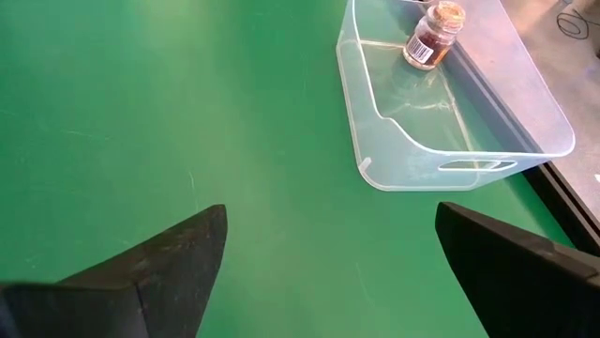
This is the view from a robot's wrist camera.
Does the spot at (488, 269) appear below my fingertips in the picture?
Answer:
yes
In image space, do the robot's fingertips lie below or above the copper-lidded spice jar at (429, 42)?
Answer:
below
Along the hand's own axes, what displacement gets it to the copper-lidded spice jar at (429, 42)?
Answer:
4.7 inches to the right, 2.6 inches up and 9.0 inches forward
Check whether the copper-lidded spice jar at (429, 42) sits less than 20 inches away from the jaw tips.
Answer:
yes
